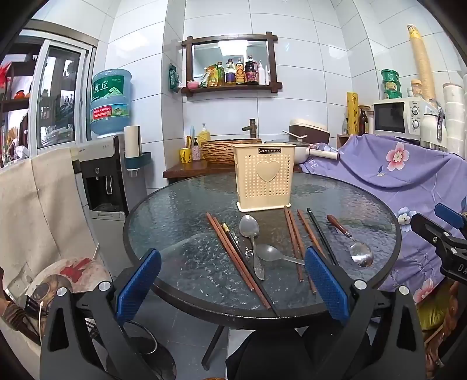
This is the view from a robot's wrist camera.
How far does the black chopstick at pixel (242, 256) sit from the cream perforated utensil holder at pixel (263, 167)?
8.2in

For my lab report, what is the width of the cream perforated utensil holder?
5.3in

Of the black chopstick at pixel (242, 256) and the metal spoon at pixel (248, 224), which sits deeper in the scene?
the metal spoon

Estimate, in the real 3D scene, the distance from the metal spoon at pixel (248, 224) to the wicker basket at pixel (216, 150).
28.7in

